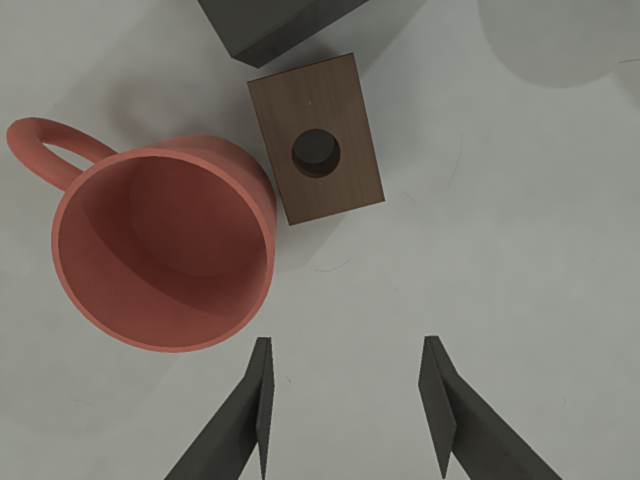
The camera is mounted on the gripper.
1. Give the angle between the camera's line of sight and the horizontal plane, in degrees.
71
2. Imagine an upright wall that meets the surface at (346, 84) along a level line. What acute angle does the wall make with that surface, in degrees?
90
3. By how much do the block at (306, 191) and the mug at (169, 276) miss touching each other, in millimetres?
5
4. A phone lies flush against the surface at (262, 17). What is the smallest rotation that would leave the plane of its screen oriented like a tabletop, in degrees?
0
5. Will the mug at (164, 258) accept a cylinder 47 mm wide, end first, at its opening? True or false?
true
